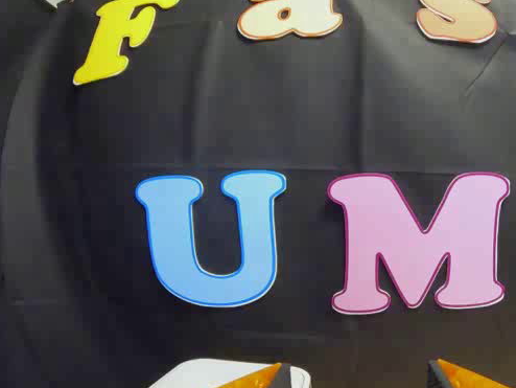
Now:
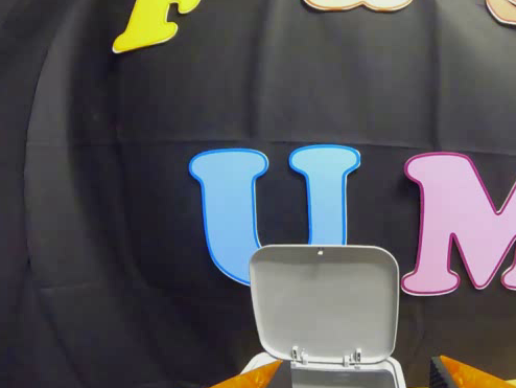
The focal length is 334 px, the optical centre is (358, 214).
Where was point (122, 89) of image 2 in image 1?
[81, 118]
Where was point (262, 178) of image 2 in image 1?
[198, 203]
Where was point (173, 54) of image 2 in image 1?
[124, 86]
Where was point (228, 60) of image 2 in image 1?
[170, 91]
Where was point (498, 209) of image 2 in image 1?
[425, 228]
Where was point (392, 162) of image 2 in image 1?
[315, 185]
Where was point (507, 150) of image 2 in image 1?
[434, 167]
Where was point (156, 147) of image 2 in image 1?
[109, 174]
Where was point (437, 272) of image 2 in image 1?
[366, 291]
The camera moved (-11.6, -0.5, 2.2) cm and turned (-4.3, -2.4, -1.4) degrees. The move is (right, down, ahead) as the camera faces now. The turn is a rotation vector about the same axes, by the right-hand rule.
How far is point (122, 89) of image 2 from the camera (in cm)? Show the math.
Match in image 1: (81, 118)
Lens distortion: too large to triangulate
Depth ≈ 57.8 cm
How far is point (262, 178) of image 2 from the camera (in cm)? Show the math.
Match in image 1: (198, 203)
Lens distortion: too large to triangulate
Depth ≈ 61.8 cm
